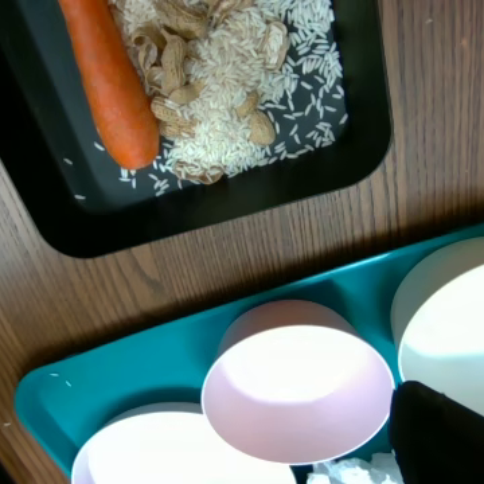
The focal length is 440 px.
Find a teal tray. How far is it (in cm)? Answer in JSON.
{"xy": [143, 370], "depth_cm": 33.1}
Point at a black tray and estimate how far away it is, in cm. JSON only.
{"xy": [23, 88], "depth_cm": 23.8}
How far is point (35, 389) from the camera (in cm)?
34.2
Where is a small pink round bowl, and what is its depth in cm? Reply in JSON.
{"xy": [300, 383], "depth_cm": 32.2}
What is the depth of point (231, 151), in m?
0.24
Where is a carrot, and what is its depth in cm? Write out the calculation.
Location: (127, 127)
Endpoints: (85, 89), (135, 71)
Apparent size = sqrt((135 - 85)^2 + (89 - 71)^2) = 53 px
Actual size: about 2.6 cm
Distance = focal length * actual size / apparent size = 440 * 2.6 / 53 = 21.6 cm
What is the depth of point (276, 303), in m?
0.29
